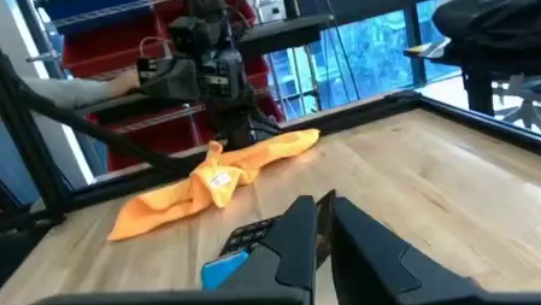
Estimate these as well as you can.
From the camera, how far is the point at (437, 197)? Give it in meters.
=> ~0.451 m
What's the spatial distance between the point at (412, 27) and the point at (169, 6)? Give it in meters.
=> ~2.404 m
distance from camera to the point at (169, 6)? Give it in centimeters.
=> ~256.7 cm
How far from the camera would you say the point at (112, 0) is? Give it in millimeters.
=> ~2482 mm
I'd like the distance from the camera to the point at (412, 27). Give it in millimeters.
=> ~3759 mm
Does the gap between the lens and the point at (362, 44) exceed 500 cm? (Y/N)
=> N
